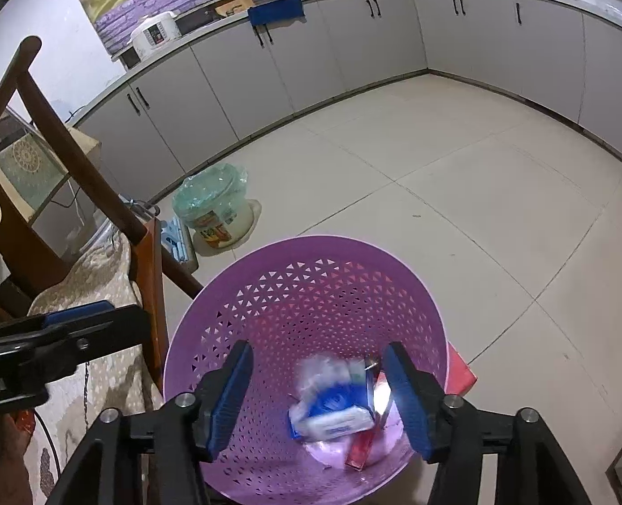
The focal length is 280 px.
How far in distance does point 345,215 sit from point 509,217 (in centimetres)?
54.9

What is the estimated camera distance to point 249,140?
156.9 cm

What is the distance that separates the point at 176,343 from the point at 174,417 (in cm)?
16.2

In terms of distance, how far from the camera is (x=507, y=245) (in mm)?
637

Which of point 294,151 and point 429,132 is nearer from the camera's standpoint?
point 429,132

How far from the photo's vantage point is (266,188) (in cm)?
116.4

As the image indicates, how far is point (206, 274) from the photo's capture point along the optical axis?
3.043 ft

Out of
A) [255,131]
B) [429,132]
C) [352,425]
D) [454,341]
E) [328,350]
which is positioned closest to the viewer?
[352,425]

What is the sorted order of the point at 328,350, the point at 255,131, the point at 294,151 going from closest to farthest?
1. the point at 328,350
2. the point at 294,151
3. the point at 255,131

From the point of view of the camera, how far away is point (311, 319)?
30.0 cm

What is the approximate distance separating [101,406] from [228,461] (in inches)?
5.32

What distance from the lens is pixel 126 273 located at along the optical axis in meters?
0.267

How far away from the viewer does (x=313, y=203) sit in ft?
3.271

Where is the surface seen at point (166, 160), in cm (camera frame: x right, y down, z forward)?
(-83.6, -54.7, 138.2)

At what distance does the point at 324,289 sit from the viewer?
0.911 feet

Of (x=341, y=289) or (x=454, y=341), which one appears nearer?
(x=341, y=289)

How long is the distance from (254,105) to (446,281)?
1404 millimetres

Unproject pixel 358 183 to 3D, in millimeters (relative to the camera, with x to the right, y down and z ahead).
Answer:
(177, -263, 1001)

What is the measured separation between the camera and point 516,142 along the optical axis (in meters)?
0.924

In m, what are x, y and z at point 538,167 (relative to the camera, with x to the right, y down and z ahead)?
(0.913, -0.370, 0.790)

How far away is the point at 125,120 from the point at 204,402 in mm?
1605

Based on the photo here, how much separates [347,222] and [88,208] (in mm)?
1495

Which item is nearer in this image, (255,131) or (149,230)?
(149,230)
